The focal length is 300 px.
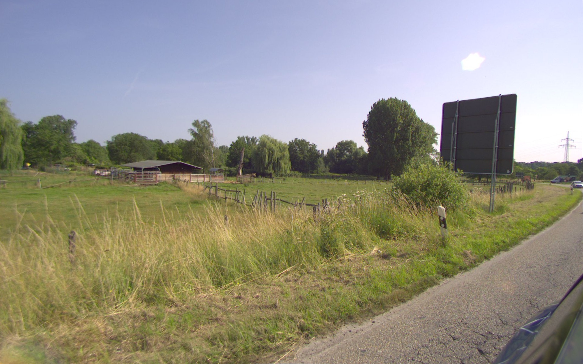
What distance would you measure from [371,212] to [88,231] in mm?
12264

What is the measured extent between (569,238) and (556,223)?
130 inches

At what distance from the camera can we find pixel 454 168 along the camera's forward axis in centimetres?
1224

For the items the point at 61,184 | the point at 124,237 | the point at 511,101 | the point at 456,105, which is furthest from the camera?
the point at 61,184

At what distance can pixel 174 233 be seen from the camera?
11725mm

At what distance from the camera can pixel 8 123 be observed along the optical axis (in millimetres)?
44565

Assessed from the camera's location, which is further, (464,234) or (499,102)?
(499,102)

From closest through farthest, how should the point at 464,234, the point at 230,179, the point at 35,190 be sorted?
1. the point at 464,234
2. the point at 35,190
3. the point at 230,179

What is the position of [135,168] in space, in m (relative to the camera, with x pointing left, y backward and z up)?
(30.52, -60.58, 1.91)

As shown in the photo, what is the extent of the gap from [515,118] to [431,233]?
8583 millimetres

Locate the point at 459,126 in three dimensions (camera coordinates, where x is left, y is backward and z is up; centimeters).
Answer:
(-846, -1483, 245)

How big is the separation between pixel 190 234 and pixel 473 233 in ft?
33.0

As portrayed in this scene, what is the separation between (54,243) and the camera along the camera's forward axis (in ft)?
36.0

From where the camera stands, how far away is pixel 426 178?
10965 mm

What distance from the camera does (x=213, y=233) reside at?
12.6 m

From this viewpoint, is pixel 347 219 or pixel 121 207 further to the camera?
pixel 121 207

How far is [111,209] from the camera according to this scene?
2057cm

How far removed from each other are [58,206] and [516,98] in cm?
2806

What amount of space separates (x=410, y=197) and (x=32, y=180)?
54.7 metres

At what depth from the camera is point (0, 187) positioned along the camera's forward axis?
35.6 meters

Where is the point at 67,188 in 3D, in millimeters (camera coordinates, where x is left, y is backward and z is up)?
(26862, -36855, -1199)

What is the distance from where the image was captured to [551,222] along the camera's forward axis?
10396mm

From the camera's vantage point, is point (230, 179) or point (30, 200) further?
point (230, 179)
